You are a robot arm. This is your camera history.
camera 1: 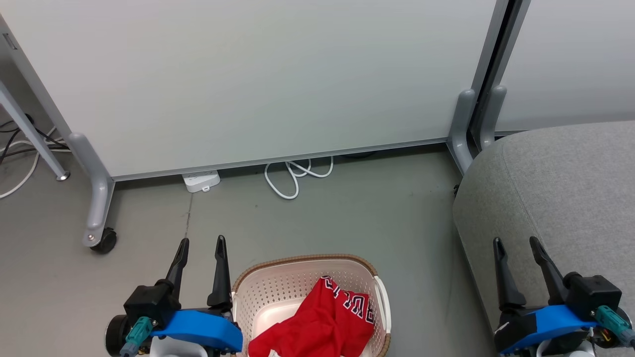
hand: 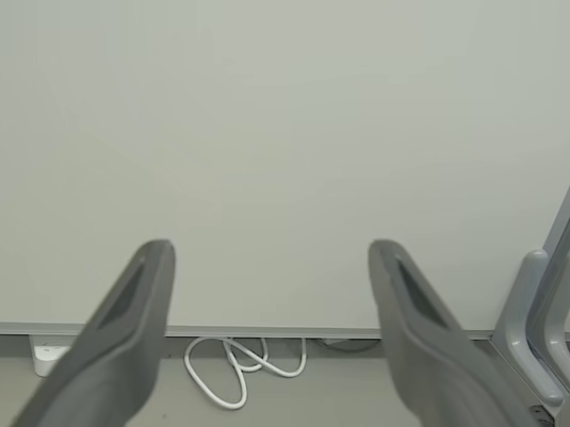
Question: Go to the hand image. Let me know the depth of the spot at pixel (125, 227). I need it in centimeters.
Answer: 69.1

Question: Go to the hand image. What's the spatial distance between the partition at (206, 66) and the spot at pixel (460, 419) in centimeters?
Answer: 59.4

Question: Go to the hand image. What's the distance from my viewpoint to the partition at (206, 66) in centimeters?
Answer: 61.2

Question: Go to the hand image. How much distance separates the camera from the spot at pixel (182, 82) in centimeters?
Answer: 61.7

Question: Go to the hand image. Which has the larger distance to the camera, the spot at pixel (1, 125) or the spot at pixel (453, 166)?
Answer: spot at pixel (453, 166)

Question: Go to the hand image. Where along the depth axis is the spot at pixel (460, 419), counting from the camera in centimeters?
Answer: 6.5

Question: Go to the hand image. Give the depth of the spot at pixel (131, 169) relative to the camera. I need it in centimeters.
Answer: 65.6

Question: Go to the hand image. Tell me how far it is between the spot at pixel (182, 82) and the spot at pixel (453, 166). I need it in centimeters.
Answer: 38.3

